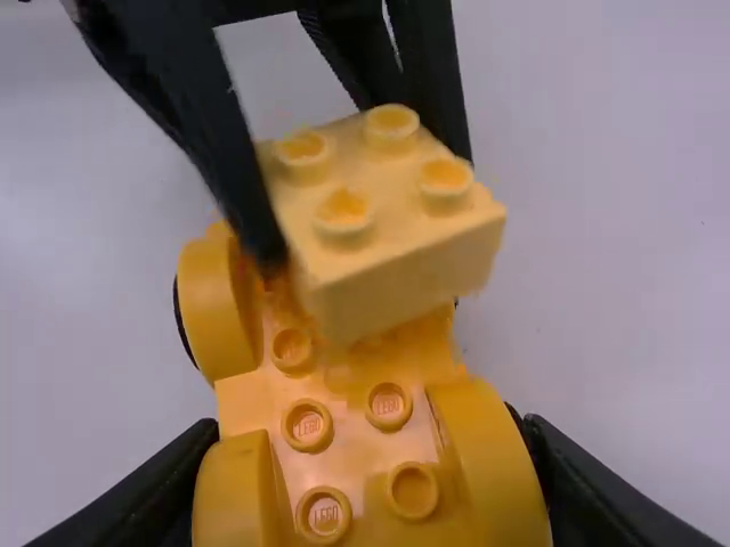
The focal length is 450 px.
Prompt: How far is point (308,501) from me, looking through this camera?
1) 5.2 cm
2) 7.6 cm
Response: 2

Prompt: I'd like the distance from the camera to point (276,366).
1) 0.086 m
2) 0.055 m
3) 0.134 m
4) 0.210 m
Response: 1

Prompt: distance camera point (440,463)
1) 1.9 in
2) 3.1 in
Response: 2

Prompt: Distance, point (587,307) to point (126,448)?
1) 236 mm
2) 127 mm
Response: 2

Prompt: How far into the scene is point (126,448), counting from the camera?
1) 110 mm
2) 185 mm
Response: 1

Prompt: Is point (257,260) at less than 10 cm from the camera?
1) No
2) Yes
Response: 2

